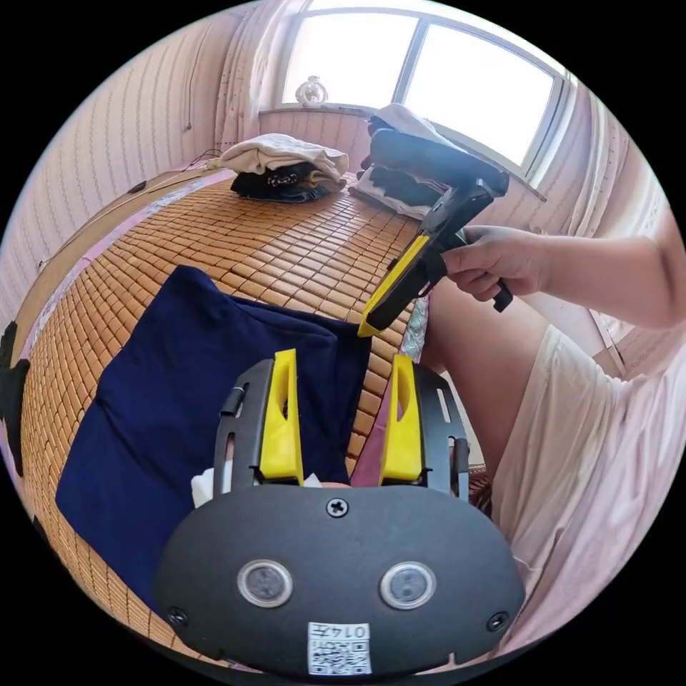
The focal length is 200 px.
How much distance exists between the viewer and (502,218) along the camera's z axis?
1.146 meters

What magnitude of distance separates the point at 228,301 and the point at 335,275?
0.667 ft

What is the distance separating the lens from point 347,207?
0.574m

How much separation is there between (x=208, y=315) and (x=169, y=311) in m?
0.077

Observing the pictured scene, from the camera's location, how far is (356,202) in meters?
0.611

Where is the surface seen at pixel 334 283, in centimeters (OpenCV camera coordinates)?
(-2.1, -12.5, 36.2)

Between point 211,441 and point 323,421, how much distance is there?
0.429 feet

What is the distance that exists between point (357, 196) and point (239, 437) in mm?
842

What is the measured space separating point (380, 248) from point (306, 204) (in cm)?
31.9

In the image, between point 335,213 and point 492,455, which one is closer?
point 492,455

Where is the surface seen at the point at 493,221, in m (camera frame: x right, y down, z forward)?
(1.254, -1.087, 1.212)

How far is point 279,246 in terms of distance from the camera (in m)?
0.398

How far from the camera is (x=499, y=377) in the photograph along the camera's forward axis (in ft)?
0.820

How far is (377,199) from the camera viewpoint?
583 mm

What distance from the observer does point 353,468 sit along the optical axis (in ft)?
0.703

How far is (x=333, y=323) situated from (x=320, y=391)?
10.1 cm

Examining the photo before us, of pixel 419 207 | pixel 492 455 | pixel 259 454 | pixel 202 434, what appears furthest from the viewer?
pixel 419 207

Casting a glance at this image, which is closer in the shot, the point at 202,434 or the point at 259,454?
the point at 259,454

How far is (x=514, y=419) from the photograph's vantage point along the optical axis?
0.680 ft

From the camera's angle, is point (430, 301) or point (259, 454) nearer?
point (259, 454)

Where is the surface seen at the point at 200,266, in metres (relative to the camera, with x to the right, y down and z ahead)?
(-0.299, -0.172, 0.330)

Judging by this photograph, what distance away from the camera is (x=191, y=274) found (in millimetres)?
254

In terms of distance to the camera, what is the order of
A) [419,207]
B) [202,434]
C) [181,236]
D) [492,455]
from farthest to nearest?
[419,207] → [181,236] → [492,455] → [202,434]
